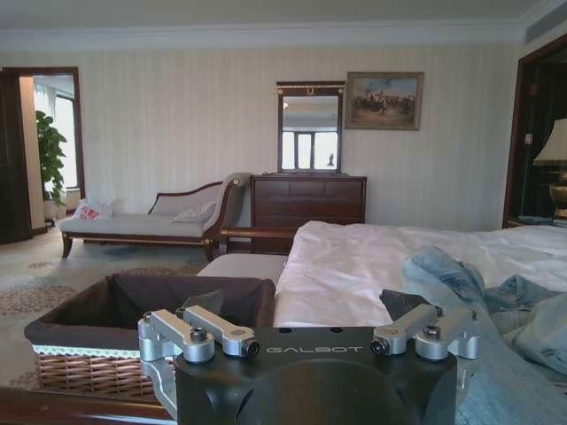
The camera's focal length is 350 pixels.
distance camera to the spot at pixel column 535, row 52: 3.32 m
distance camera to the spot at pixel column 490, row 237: 1.82 m
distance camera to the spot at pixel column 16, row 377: 1.57 m
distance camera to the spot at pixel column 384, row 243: 1.52 m
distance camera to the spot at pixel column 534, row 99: 3.52 m
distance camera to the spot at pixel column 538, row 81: 3.46 m
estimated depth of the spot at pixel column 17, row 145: 4.01 m
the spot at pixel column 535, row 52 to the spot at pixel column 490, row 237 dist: 2.61 m
